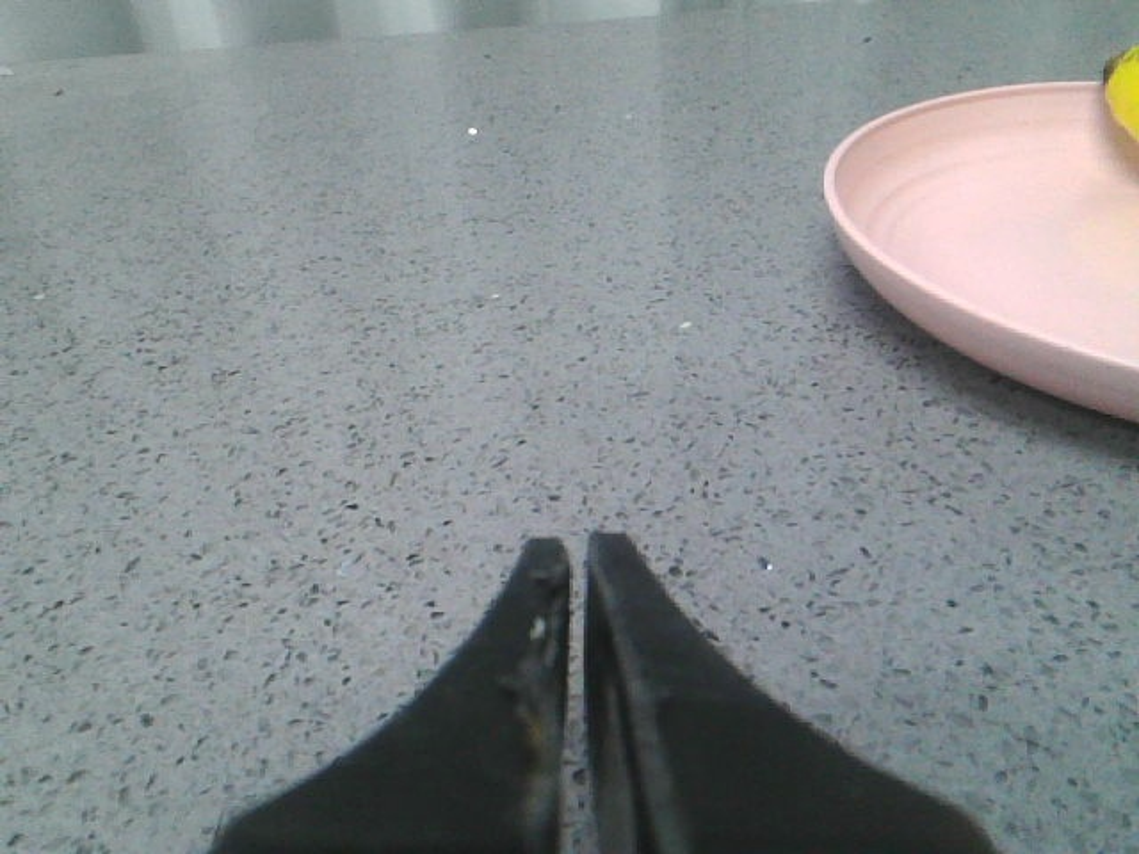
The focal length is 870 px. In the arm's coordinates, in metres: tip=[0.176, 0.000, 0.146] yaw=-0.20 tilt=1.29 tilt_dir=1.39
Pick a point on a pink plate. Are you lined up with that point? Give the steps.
Pink plate: pixel (997, 233)
Spot straight below the gripper: (572, 802)
Gap right in the image: about 0.135 m
Gap up in the image: about 0.184 m
Image right, in the arm's axes = (cos(yaw), sin(yaw)) = (cos(-0.20), sin(-0.20)) = (0.980, -0.199)
Image up, in the arm's axes = (-sin(yaw), cos(yaw)) = (0.199, 0.980)
Move = gap right * image right + gap up * image up = 0.135 * (0.980, -0.199) + 0.184 * (0.199, 0.980) = (0.169, 0.153) m
New position = tip + move = (0.176, 0.000) + (0.169, 0.153) = (0.345, 0.153) m
Distance to move = sqrt(0.169^2 + 0.153^2) = 0.228 m
Lined up (within 0.02 m)? 0.228 >= 0.02, so no
